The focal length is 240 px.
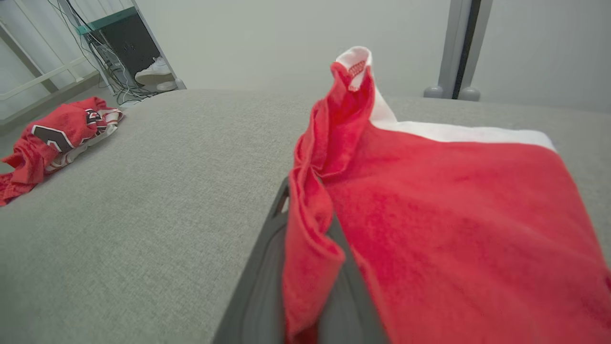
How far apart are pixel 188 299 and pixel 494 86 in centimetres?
60.3

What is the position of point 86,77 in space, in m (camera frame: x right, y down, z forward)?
(-2.116, -0.895, 2.174)

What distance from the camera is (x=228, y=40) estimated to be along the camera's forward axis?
0.702m

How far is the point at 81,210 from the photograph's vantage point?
0.795 ft

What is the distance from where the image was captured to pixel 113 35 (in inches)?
60.03

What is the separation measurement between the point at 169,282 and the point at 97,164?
257 mm

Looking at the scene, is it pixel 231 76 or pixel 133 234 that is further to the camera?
pixel 231 76

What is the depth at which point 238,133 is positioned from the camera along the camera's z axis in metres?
0.287

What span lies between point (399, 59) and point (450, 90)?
5.14 inches

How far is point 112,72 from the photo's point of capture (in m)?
1.694

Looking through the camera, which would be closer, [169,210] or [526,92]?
[169,210]

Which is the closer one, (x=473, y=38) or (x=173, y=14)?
(x=473, y=38)

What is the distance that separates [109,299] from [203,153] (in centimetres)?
15.6

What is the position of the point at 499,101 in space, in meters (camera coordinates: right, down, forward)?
(0.401, -0.141, 0.467)

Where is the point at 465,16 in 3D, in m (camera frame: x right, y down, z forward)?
(0.294, -0.280, 0.411)

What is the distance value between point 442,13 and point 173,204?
53.4 cm

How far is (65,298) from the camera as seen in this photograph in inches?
6.72

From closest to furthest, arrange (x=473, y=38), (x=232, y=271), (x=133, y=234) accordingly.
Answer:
(x=232, y=271) → (x=133, y=234) → (x=473, y=38)

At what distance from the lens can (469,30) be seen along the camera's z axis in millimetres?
425

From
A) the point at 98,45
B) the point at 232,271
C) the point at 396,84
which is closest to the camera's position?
the point at 232,271

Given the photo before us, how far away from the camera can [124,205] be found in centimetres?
23.0

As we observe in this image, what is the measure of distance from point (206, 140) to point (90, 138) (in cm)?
21.0

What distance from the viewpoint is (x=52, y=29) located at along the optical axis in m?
1.897
